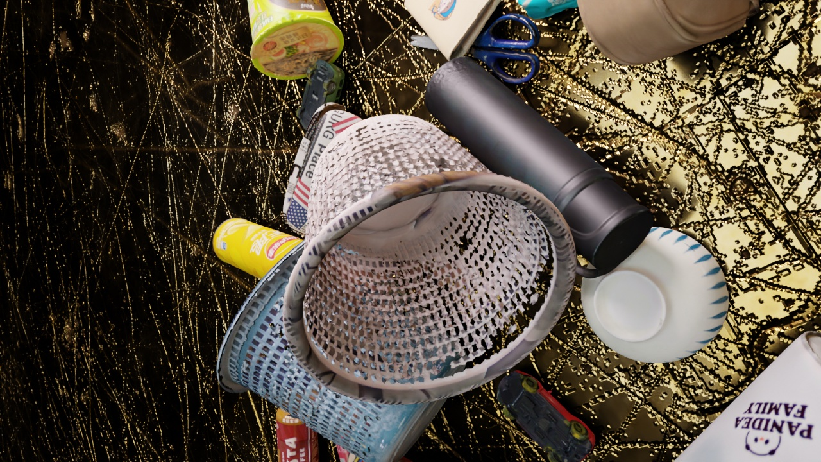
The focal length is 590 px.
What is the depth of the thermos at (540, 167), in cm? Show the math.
Edges: (440, 67), (628, 256)
True size parallel to the image plane ≈ 23.7 cm
Size in the image = √((628 − 440)² + (256 − 67)²) = 267 px
Depth = focal length × true size / size in the image = 590 × 23.7 / 267 = 52.4 cm
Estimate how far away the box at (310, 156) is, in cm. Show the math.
Edges: (344, 110), (287, 223)
True size parallel to the image plane ≈ 15.4 cm
Size in the image = √((344 − 287)² + (223 − 110)²) = 127 px
Depth = focal length × true size / size in the image = 590 × 15.4 / 127 = 71.5 cm
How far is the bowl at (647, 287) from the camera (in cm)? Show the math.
Edges: (602, 341), (715, 258)
True size parallel to the image plane ≈ 11.7 cm
Size in the image = √((715 − 602)² + (341 − 258)²) = 140 px
Depth = focal length × true size / size in the image = 590 × 11.7 / 140 = 49.3 cm
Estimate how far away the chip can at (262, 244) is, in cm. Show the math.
Edges: (216, 228), (287, 253)
True size parallel to the image plane ≈ 10.0 cm
Size in the image = √((287 − 216)² + (253 − 228)²) = 75 px
Depth = focal length × true size / size in the image = 590 × 10.0 / 75 = 78.7 cm
